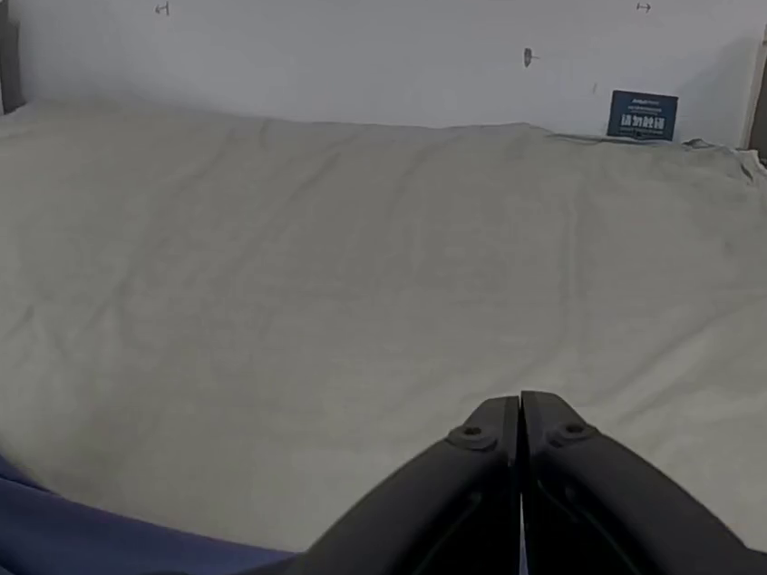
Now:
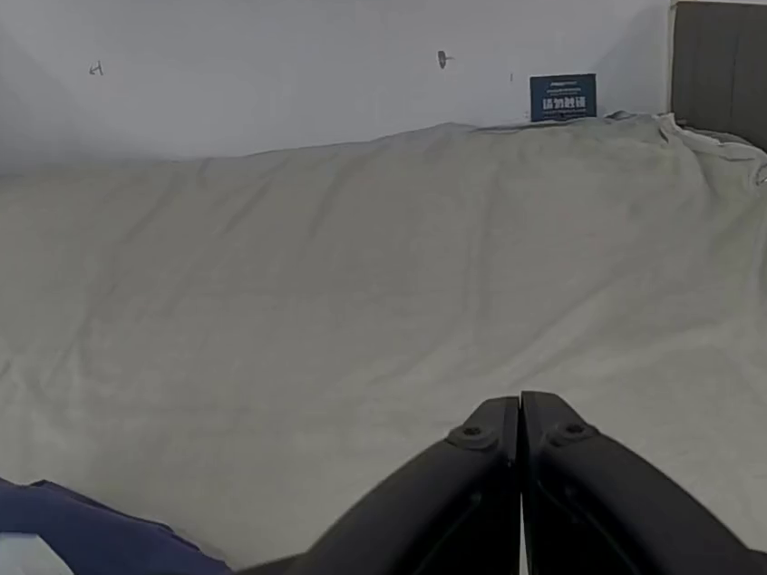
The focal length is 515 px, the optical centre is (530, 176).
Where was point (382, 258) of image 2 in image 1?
[468, 258]
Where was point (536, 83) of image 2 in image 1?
[618, 97]
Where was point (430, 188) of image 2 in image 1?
[512, 189]
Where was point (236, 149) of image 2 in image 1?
[297, 114]
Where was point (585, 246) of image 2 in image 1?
[683, 277]
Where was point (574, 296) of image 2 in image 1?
[677, 330]
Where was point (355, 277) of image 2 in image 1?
[440, 276]
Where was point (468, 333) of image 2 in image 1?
[569, 356]
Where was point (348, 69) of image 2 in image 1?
[429, 52]
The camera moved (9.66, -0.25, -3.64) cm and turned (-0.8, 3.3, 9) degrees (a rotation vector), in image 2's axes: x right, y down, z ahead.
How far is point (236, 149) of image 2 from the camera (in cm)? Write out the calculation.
In image 1: (297, 114)
Lens distortion: too large to triangulate
Depth by eye ≈ 120.9 cm
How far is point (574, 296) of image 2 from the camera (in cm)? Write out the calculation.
In image 1: (677, 330)
Lens distortion: too large to triangulate
Depth by eye ≈ 54.7 cm
